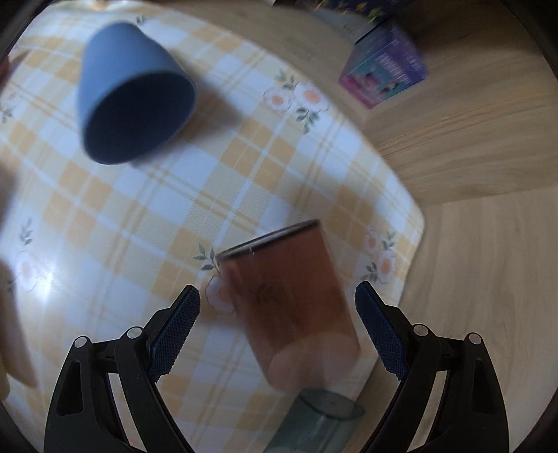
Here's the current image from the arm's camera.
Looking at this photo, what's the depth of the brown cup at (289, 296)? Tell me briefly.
Approximately 4.1 inches.
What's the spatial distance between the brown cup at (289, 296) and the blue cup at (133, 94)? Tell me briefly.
Close to 5.0 inches.
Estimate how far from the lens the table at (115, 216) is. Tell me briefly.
4.6 inches.
